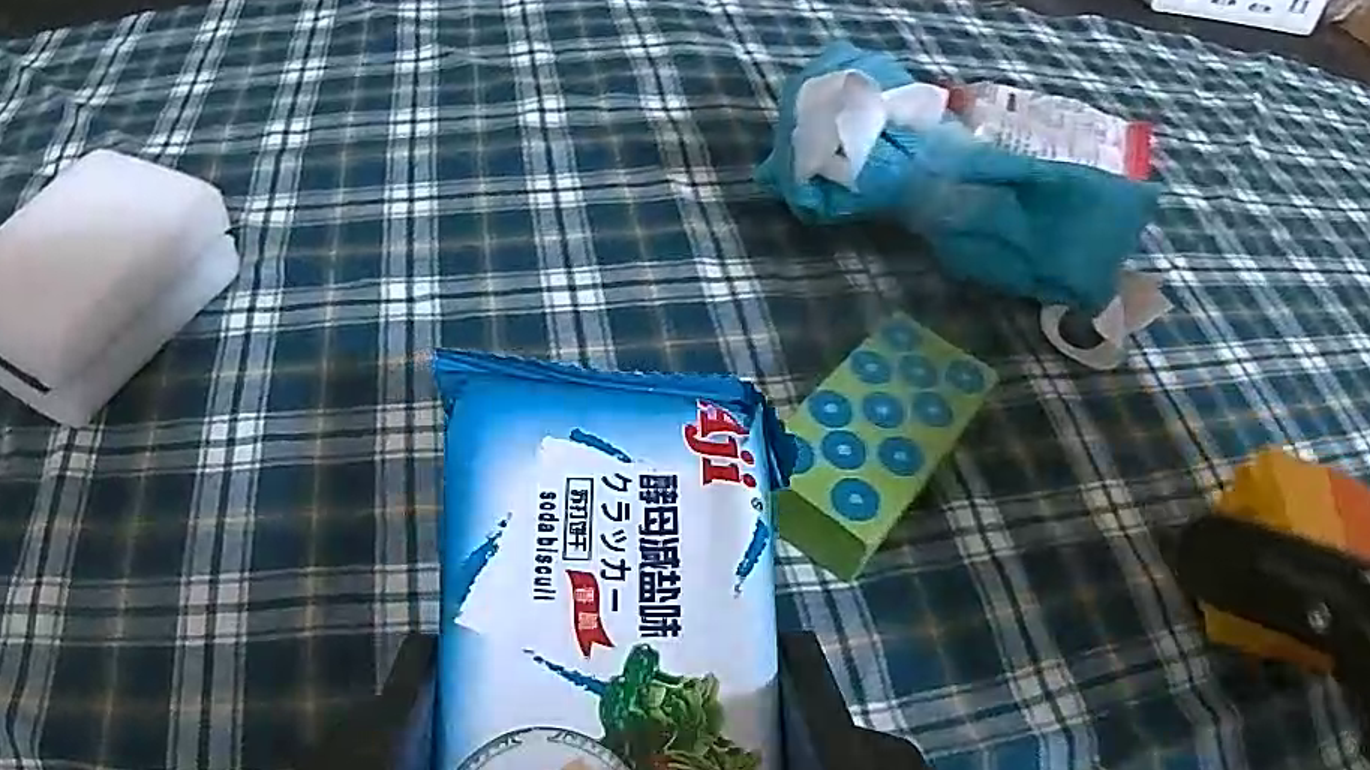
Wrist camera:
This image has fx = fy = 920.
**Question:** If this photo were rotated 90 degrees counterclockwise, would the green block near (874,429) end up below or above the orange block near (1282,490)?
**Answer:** Below

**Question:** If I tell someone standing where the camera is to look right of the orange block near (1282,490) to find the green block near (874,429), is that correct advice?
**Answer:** No

